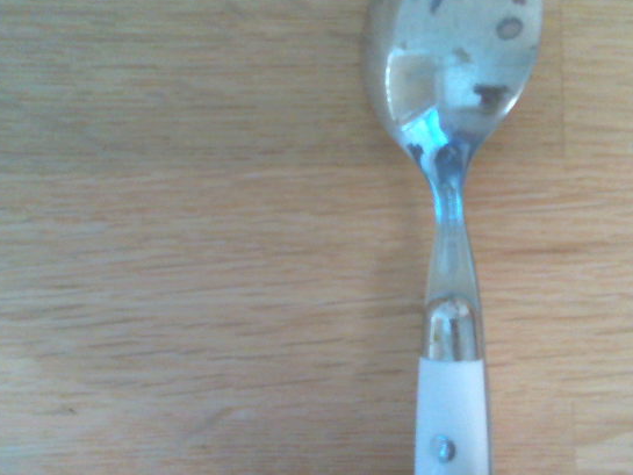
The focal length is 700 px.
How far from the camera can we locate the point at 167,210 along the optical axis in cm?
14.4

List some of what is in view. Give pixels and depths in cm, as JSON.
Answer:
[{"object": "spoon", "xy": [455, 178], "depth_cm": 13.4}]

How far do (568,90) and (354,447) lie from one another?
0.280ft

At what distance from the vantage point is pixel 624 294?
0.147 metres

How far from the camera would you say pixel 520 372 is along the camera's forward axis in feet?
0.482

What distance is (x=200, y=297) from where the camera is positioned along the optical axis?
0.145 m

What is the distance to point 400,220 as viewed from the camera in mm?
145

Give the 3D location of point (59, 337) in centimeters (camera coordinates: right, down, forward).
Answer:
(-5.3, 2.0, 14.5)

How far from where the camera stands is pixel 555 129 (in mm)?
145

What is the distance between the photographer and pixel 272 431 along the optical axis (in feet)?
0.481

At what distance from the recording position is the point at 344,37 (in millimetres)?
143

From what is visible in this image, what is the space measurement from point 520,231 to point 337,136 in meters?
0.042

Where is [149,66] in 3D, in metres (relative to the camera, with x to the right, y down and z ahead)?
(-0.034, -0.035, 0.143)

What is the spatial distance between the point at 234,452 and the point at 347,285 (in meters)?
0.042
